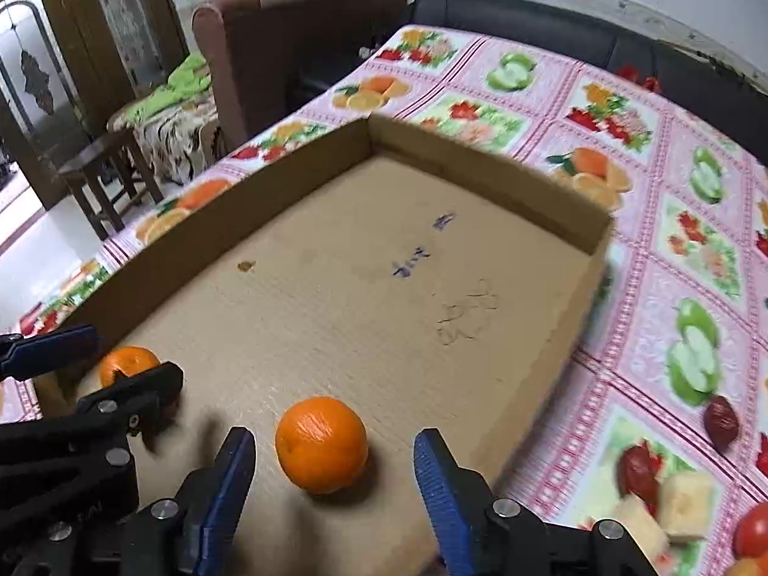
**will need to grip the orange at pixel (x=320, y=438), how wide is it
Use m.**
About 0.033 m.

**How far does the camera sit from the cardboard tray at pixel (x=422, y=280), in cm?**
About 20.3 cm.

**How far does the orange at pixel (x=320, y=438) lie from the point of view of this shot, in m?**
About 0.128 m.

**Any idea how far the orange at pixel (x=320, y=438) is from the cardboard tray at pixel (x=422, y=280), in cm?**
About 11.4 cm.

